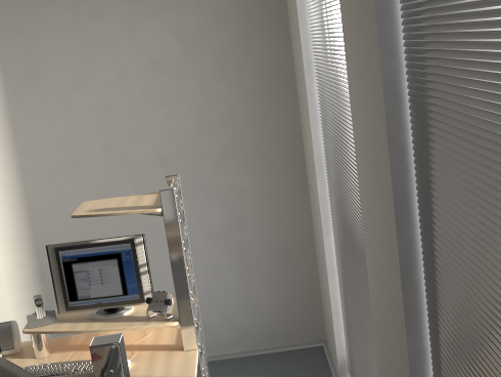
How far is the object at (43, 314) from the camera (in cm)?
482.4
